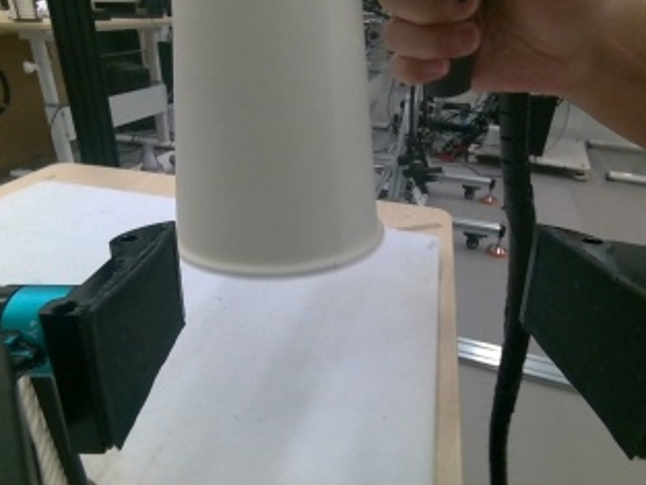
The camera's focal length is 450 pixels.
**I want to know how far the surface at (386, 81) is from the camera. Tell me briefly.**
Seen from the camera, the surface at (386, 81) lies at a depth of 3.52 metres.

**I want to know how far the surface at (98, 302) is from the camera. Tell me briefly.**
Seen from the camera, the surface at (98, 302) lies at a depth of 0.07 metres.

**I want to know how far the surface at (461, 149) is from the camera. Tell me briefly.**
Seen from the camera, the surface at (461, 149) lies at a depth of 3.17 metres.

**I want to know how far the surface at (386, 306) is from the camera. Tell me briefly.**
Seen from the camera, the surface at (386, 306) lies at a depth of 0.36 metres.

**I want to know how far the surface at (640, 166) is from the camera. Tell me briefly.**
Seen from the camera, the surface at (640, 166) lies at a depth of 3.21 metres.

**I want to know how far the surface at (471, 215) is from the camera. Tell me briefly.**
Seen from the camera, the surface at (471, 215) lies at a depth of 2.27 metres.

